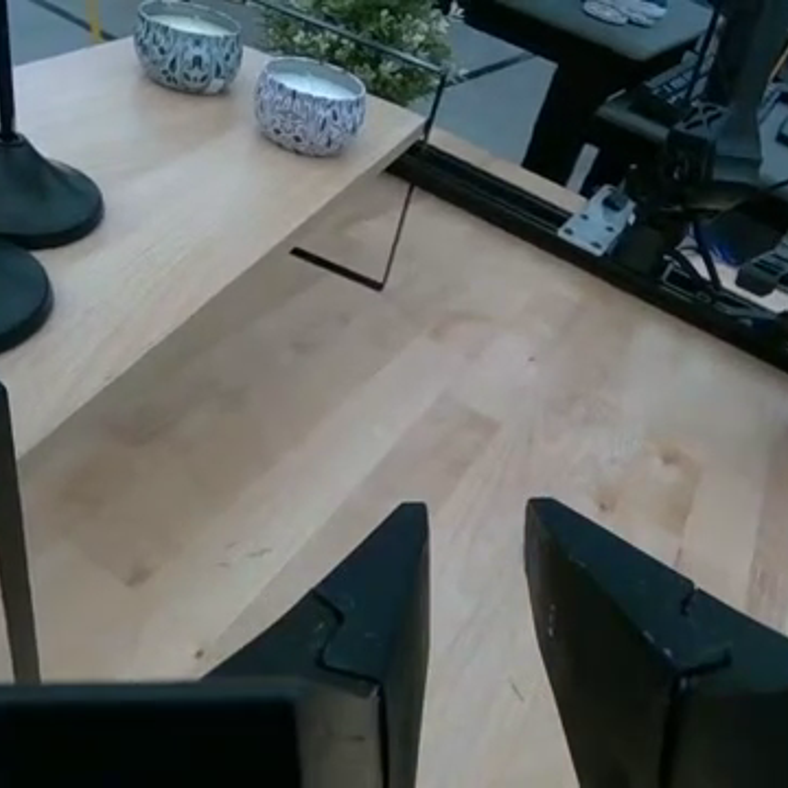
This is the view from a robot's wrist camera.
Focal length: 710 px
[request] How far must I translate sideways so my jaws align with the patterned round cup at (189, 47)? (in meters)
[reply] 0.135 m to the left to line up with the patterned round cup at (189, 47).
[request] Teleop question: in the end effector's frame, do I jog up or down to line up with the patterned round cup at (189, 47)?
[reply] In gripper coordinates, the vertical direction toward the patterned round cup at (189, 47) is up.
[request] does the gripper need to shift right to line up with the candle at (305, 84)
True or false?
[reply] False
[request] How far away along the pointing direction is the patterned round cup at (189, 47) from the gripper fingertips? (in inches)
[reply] Around 13.7 in to go.
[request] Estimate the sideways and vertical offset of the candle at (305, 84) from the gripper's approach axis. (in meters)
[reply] The sideways and vertical offset from the gripper's axis to the candle at (305, 84) is 0.066 m to the left and 0.086 m up.
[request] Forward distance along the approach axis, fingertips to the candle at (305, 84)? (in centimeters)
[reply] 32.1 cm in the pointing direction.
